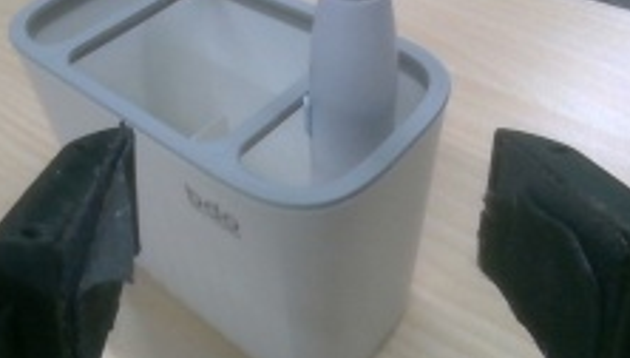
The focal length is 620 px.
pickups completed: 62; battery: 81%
What depth would a depth sensor at the camera report for the handle seen at [353, 1]? -> That's 5.6 inches.
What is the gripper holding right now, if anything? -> The gripper isn't holding anything; its dark jaws are open.
Guess how far the holder seen at [222, 140] is from the lens. -> Approximately 6.4 inches.
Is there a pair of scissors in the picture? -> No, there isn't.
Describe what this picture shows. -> A pale plastic holder with a grey rim and divided compartments stands on a light wood-grain surface, with a grey upright object in one compartment and dark gripper jaws on either side.
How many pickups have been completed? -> 62 pickups
distance from camera to the point at [517, 29]? -> 15.4 inches, roughly.
